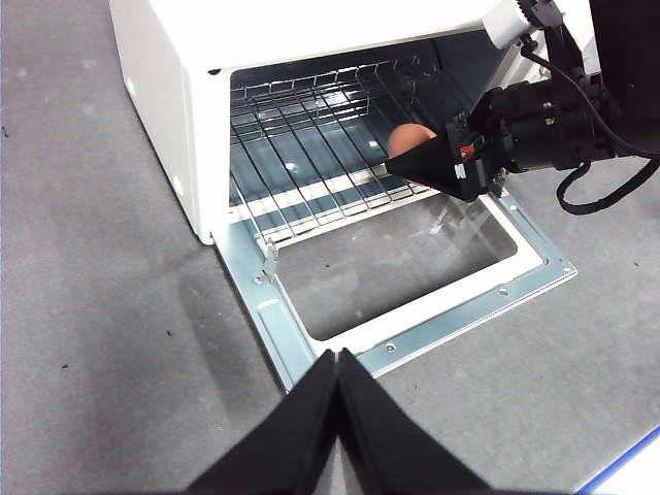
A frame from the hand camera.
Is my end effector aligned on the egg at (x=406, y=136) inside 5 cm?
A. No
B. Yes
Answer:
A
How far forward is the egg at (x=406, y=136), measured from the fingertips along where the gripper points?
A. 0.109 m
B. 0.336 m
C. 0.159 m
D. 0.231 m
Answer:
B
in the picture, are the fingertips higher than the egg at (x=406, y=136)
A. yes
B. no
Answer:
B
